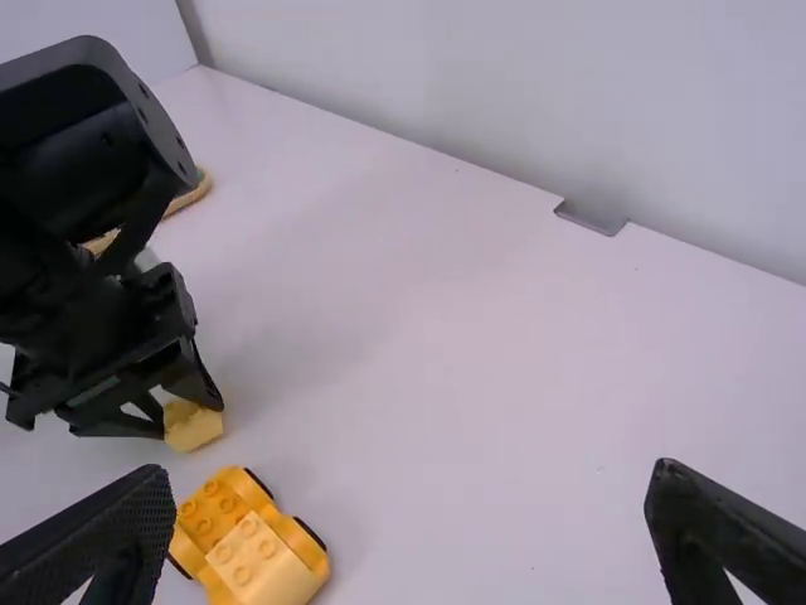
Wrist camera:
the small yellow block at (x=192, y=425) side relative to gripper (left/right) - Left.
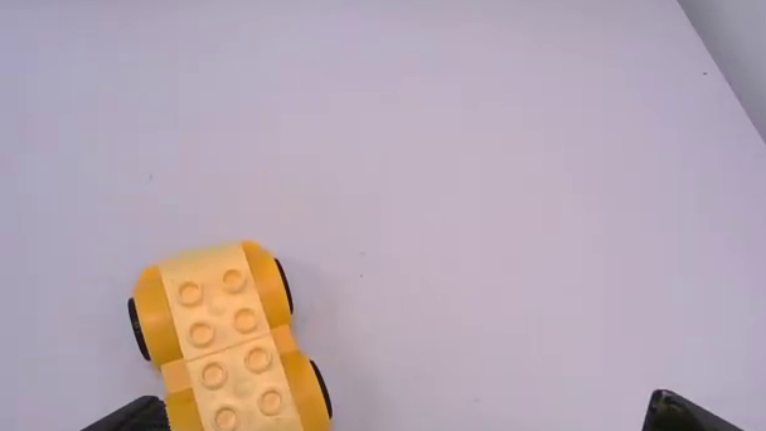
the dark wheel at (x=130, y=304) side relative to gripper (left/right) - Left.
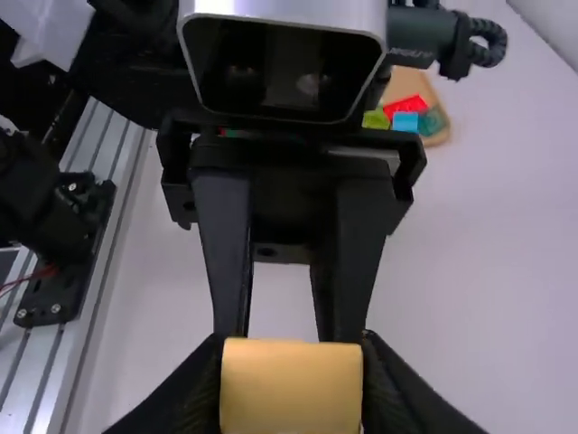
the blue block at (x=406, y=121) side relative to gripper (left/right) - Right.
